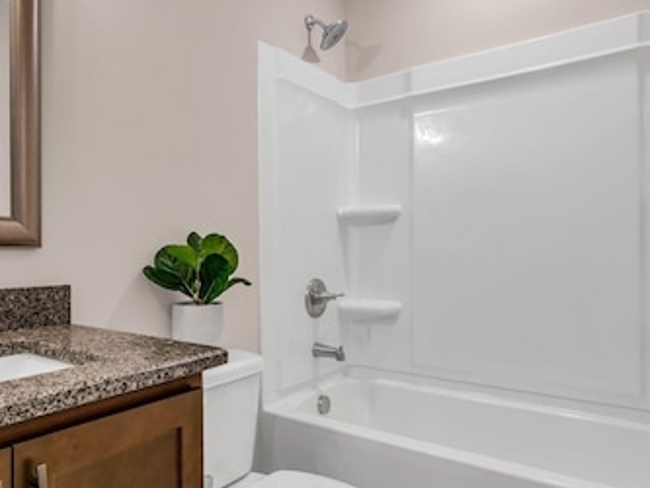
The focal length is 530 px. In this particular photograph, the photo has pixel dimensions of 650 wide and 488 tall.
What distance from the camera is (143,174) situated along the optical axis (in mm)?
1625

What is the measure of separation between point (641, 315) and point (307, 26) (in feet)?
5.80

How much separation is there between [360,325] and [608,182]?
1.17 meters

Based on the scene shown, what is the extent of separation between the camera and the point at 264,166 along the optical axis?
85.6 inches

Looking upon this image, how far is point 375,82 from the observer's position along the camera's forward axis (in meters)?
2.69

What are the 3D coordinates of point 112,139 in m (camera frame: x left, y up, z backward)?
(0.65, 0.32, -1.52)

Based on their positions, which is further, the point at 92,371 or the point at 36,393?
the point at 92,371

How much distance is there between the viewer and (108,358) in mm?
925

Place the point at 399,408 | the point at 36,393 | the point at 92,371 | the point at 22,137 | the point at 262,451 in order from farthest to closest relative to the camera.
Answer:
the point at 399,408, the point at 262,451, the point at 22,137, the point at 92,371, the point at 36,393

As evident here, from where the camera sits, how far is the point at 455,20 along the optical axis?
2.57 metres

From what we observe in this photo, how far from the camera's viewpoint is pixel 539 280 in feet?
7.68

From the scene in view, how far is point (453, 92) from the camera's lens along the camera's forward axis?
99.1 inches

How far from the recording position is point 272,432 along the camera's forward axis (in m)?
2.02

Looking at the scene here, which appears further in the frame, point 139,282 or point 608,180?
point 608,180

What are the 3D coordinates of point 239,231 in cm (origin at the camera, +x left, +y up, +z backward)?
(34, 5, -203)

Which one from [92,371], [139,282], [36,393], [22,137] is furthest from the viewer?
[139,282]

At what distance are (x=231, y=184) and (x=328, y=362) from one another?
3.35 ft

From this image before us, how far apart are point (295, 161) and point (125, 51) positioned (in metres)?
0.96

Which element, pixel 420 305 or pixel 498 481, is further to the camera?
pixel 420 305

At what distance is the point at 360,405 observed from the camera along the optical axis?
2.50 metres

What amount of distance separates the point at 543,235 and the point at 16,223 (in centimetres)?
196

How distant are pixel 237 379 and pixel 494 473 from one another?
78cm

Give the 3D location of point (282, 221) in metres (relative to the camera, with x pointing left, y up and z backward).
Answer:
(0.20, 0.09, -2.26)
